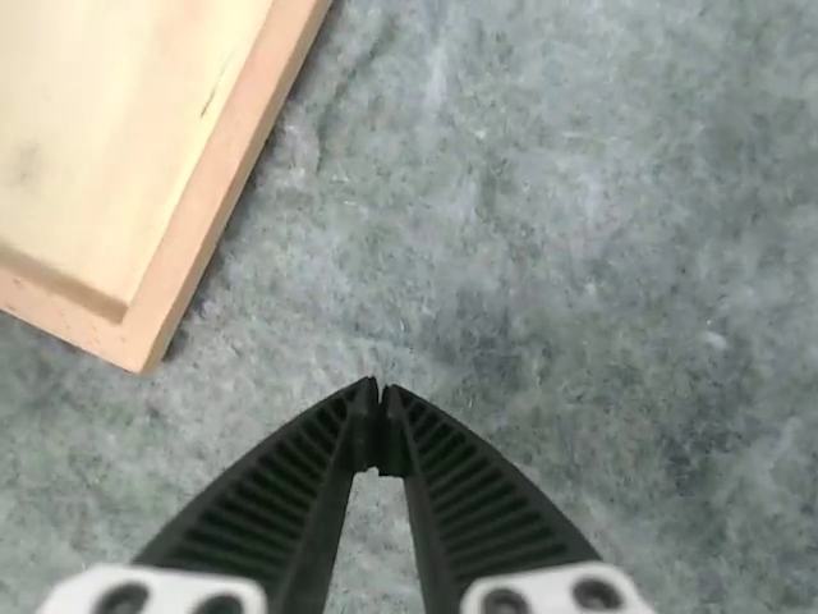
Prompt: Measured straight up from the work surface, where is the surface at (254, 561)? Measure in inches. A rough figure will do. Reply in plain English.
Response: It's 3 in up.

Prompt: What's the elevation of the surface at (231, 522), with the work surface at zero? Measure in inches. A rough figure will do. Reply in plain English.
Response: It's 3 in up.

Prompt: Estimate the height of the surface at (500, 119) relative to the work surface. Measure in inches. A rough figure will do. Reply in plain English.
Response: It's 0 in up.

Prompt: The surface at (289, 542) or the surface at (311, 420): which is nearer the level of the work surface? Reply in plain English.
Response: The surface at (311, 420) is lower.

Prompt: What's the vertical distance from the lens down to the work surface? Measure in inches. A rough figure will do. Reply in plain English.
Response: It's 6 in up.

